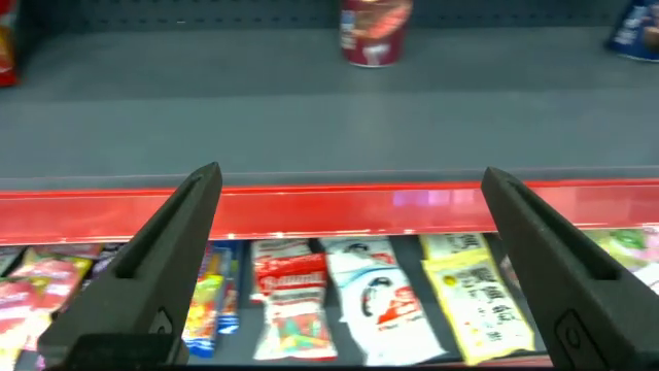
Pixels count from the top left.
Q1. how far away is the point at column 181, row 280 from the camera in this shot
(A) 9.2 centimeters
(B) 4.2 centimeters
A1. A

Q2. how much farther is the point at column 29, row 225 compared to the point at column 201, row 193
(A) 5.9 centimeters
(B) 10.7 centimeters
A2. B

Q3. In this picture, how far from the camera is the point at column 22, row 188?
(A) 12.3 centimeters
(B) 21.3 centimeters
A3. B

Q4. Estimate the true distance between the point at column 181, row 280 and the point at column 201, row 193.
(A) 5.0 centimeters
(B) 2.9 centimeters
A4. B

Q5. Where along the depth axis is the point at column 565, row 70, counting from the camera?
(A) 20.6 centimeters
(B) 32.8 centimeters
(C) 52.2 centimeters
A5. B

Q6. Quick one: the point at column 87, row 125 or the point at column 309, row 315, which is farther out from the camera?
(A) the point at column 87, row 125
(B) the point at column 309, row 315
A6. B

